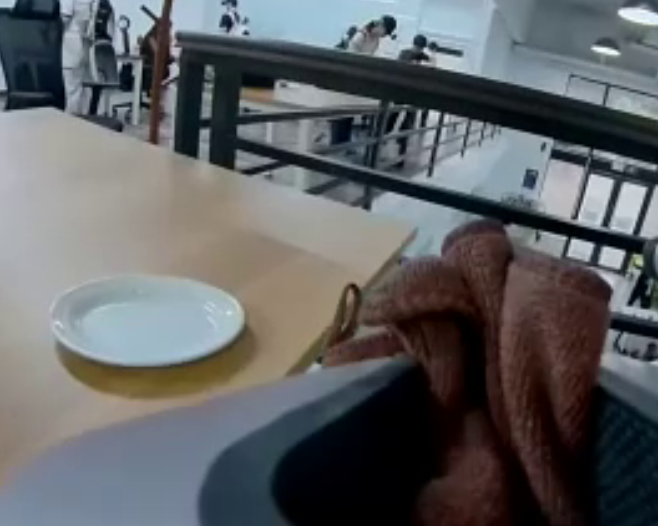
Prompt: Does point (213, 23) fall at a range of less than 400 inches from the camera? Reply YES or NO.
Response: YES

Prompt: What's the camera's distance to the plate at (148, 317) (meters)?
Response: 0.358 meters

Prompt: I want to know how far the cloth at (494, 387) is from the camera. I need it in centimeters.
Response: 8.9 centimeters

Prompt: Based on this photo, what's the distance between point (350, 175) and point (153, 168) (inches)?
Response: 15.7 inches

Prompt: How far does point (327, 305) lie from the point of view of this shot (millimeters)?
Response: 410 millimeters

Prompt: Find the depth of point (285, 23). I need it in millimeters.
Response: 4502 millimeters

